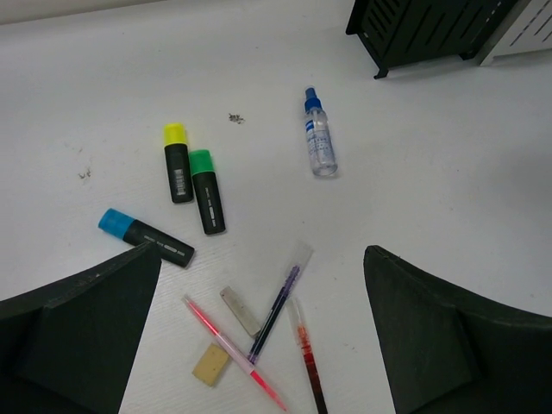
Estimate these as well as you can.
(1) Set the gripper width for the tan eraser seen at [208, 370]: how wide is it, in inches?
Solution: 0.9 inches
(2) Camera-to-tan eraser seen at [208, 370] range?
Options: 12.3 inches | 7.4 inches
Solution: 12.3 inches
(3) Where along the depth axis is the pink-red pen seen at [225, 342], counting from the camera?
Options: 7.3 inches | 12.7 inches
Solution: 12.7 inches
